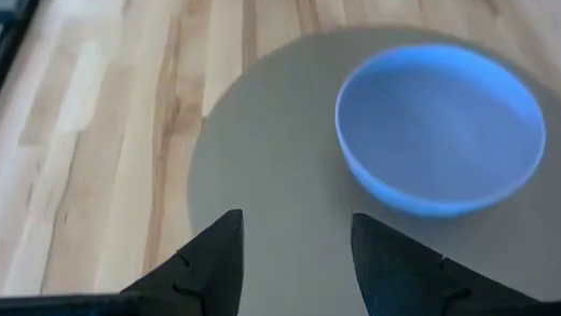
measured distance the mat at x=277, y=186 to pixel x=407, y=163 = 12 cm
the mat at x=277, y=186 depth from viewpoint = 33 cm
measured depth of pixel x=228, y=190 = 34 cm
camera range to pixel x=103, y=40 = 46 cm
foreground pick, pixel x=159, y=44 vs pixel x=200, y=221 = pixel x=200, y=221
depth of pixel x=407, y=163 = 32 cm
